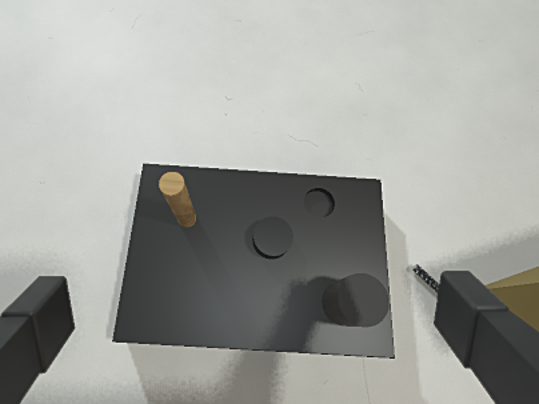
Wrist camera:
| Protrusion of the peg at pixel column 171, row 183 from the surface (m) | 0.05 metres |
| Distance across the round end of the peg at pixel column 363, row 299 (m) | 0.02 metres |
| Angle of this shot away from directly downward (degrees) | 18° |
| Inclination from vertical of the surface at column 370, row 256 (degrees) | 90° |
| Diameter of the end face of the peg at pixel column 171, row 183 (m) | 0.01 metres |
